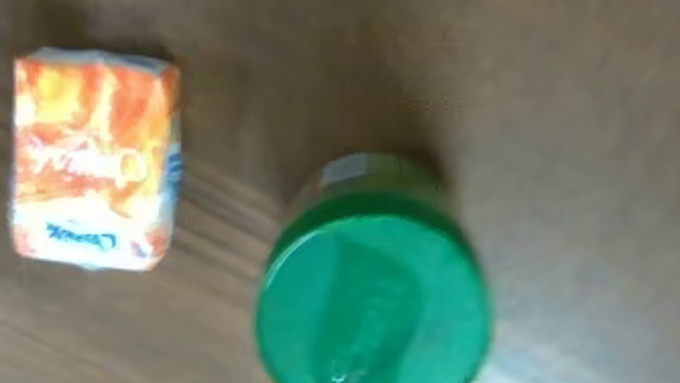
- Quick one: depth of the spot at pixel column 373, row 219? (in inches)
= 6.9
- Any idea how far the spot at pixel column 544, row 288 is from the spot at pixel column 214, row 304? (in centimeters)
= 13.5
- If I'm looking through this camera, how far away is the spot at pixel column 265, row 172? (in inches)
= 10.2
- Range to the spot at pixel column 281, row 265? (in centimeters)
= 18.0
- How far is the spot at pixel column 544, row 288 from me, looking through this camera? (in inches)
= 10.5
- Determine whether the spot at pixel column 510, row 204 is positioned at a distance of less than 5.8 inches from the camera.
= no
